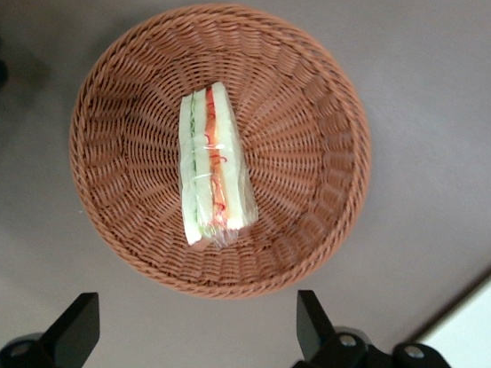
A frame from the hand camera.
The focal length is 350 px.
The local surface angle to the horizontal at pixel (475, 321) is 5 degrees.
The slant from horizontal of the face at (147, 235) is 49 degrees.
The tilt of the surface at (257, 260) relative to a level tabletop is 49 degrees.
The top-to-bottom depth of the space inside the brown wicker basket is 4.3cm.
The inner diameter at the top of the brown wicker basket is 27.2cm.
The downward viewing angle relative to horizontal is 73 degrees.
